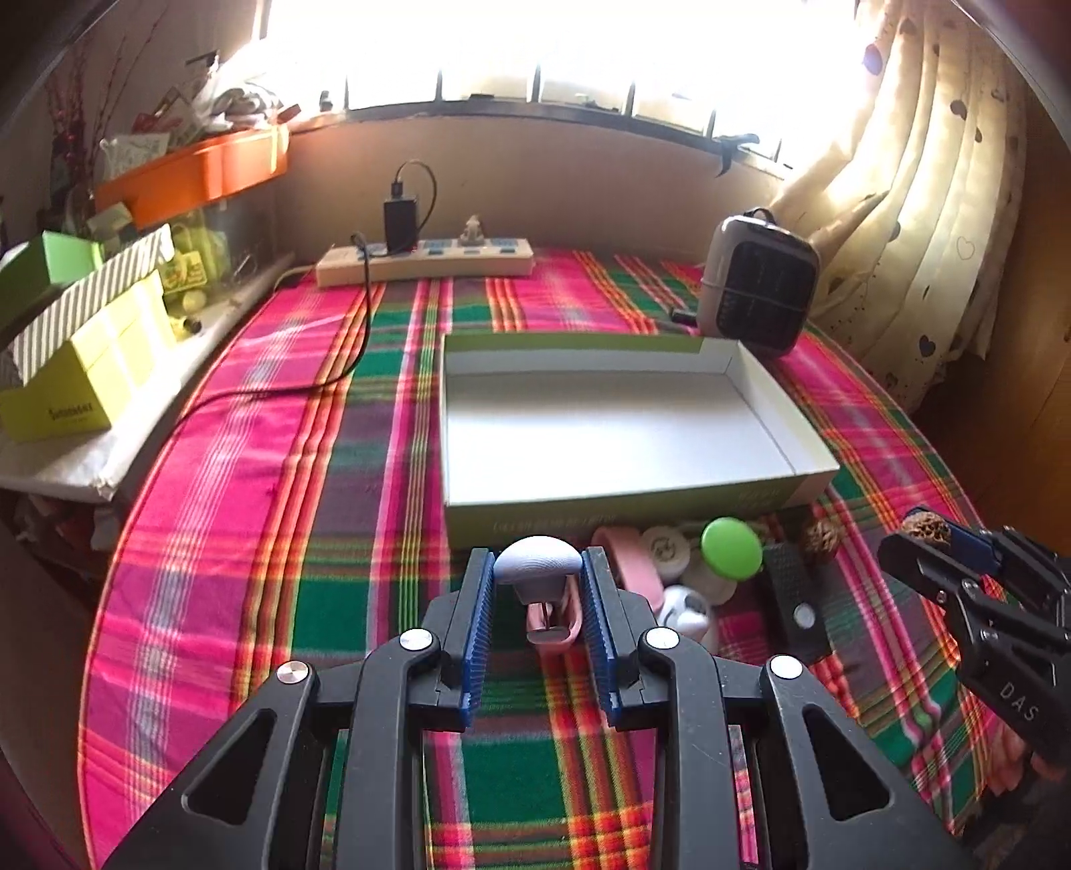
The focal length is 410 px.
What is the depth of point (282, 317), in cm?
34.7
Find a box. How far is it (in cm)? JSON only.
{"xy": [567, 433], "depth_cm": 25.7}
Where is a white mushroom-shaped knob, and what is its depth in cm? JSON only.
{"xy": [537, 566], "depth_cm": 10.8}
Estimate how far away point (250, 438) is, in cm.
23.0
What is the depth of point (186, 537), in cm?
17.1
